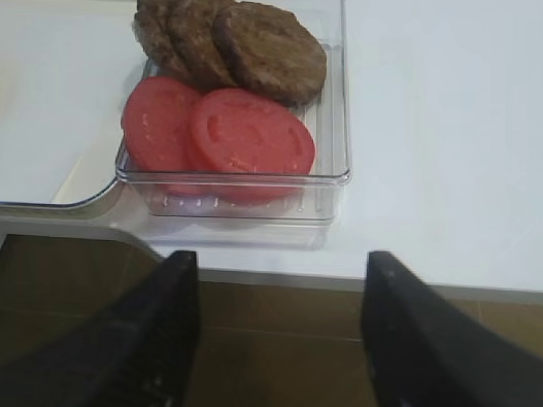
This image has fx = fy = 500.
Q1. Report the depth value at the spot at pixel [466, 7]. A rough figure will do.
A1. Roughly 0.44 m from the viewpoint.

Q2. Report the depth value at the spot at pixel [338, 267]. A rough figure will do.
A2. Roughly 0.30 m from the viewpoint.

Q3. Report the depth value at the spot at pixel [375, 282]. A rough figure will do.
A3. Roughly 0.11 m from the viewpoint.

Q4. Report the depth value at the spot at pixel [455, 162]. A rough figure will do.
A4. Roughly 0.34 m from the viewpoint.

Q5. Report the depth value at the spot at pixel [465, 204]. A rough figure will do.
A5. Roughly 0.32 m from the viewpoint.

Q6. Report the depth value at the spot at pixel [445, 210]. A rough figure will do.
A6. Roughly 0.32 m from the viewpoint.

